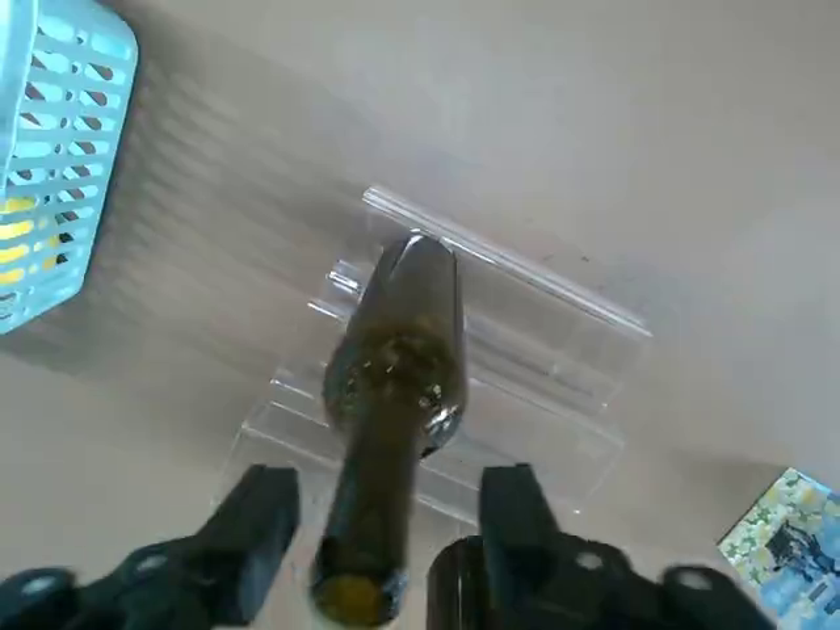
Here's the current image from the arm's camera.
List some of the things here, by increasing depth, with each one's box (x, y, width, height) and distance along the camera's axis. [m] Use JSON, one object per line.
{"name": "light blue plastic basket", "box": [0, 0, 138, 333], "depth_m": 0.330}
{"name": "floral patterned box", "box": [719, 469, 121, 161], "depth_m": 0.495}

